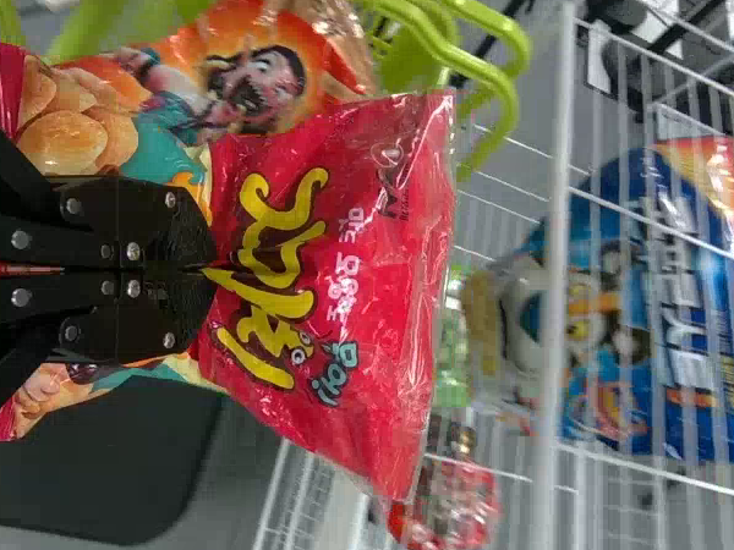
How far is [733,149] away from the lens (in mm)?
403

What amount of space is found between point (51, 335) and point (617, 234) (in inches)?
17.03

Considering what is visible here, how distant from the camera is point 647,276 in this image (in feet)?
1.29

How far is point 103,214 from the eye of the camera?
0.400 feet

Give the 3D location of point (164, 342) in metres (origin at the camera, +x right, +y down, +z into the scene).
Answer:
(-0.061, 0.020, 0.146)

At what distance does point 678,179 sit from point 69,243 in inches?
17.56

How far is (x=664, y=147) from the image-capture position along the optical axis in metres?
0.41

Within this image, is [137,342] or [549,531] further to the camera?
[549,531]

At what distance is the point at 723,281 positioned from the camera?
36.5 centimetres

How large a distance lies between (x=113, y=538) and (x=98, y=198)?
0.75m

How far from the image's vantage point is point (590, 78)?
73.69 inches

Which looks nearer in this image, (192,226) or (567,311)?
(192,226)

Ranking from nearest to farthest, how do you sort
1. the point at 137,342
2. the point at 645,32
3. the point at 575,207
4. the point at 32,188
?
1. the point at 32,188
2. the point at 137,342
3. the point at 575,207
4. the point at 645,32

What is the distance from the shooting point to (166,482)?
28.70 inches

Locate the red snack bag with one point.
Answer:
(379, 240)

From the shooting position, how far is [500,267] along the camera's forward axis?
525 mm

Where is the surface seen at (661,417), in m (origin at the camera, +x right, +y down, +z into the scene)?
(0.226, 0.110, 0.364)

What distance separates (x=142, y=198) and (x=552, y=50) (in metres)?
2.13
